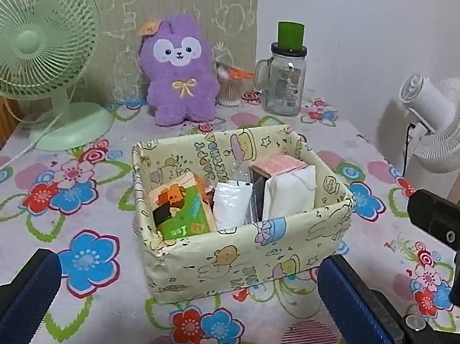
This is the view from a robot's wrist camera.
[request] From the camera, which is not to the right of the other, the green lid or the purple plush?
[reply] the purple plush
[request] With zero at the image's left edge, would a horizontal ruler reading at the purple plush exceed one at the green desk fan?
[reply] yes
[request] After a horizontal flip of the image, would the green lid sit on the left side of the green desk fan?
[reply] yes
